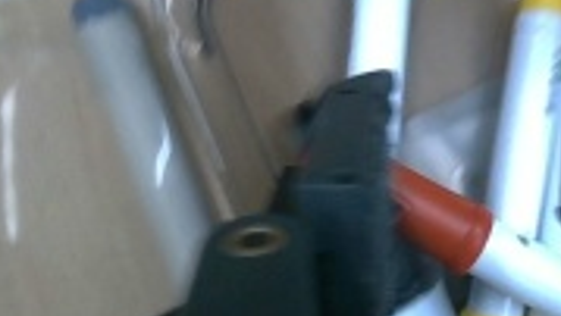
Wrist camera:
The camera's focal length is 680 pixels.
Prompt: Which has more distance from the camera: the spot at pixel column 283, row 270 or the spot at pixel column 89, row 107?
Response: spot at pixel column 89, row 107

Prompt: What is the depth value of the red-capped marker near column 496, row 251? In cm, please. Leave out the unit.
Response: 16.2

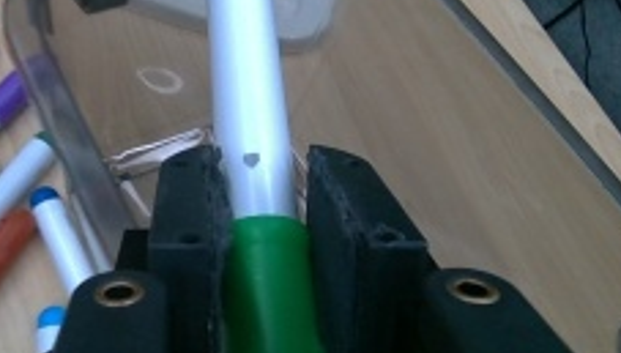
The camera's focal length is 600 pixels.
Prompt: Which has more distance from the camera: the spot at pixel column 253, row 102 or the spot at pixel column 608, row 209?
Response: spot at pixel column 608, row 209

Prompt: What is the depth value of the green marker near column 244, row 83? In cm, please. Leave out the unit.
Response: 12.6

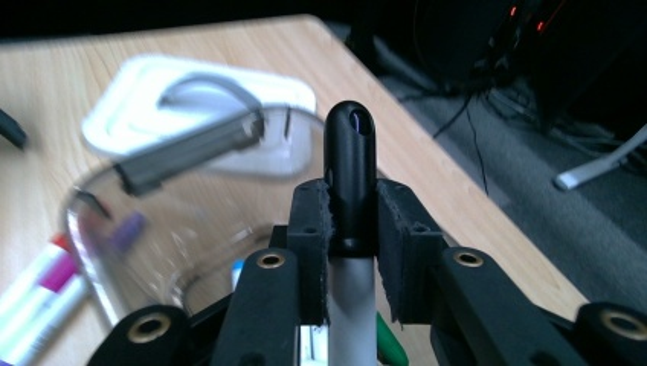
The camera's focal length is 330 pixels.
Prompt: Which has more distance from the camera: the spot at pixel column 395, row 252 or the spot at pixel column 589, row 63?
Response: spot at pixel column 589, row 63

Prompt: What is the depth value of the container near column 153, row 229? In cm, please. Leave out the unit.
Response: 23.1

